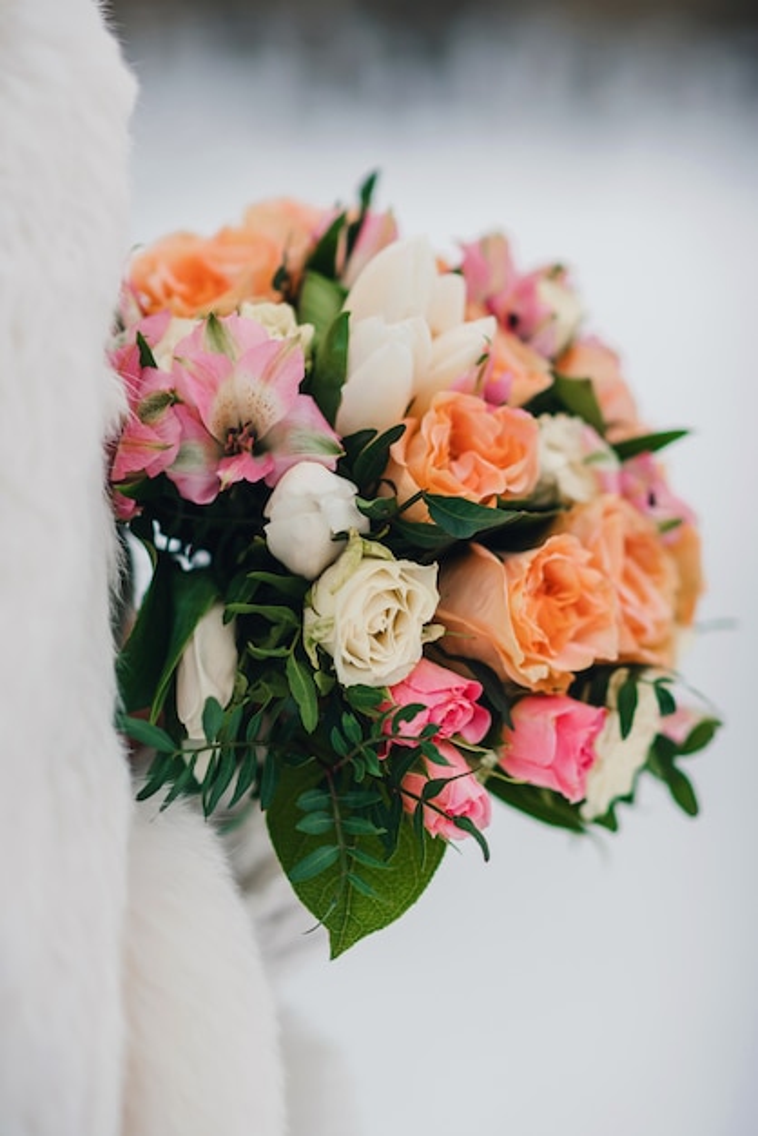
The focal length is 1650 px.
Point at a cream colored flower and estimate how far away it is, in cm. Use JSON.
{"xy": [407, 336], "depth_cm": 58.9}
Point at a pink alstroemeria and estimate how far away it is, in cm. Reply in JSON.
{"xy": [243, 409], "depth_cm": 57.6}
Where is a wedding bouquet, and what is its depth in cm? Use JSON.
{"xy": [388, 548], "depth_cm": 59.0}
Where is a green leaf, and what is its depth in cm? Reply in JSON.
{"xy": [334, 877], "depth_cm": 59.5}
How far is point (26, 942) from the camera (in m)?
0.508
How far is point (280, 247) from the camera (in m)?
0.675
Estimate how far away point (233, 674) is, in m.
0.580
